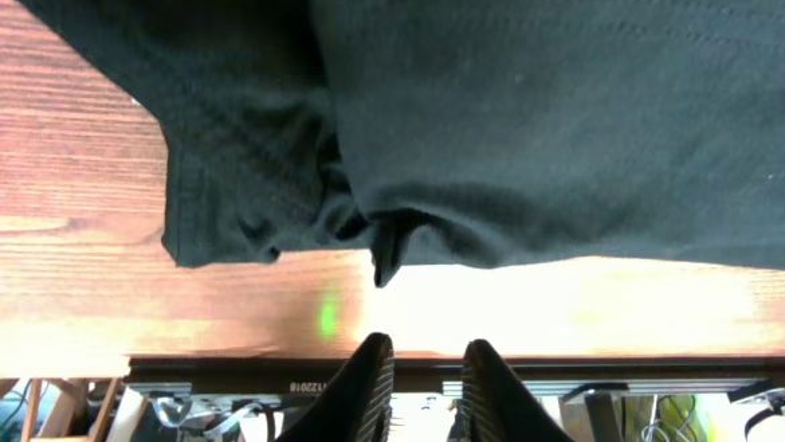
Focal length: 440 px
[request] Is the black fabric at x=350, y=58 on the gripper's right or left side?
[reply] left
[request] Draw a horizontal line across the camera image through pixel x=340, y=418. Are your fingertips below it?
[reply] no
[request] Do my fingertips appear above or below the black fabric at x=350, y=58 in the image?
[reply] below
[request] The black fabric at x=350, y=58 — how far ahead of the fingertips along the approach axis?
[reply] 3.6 cm
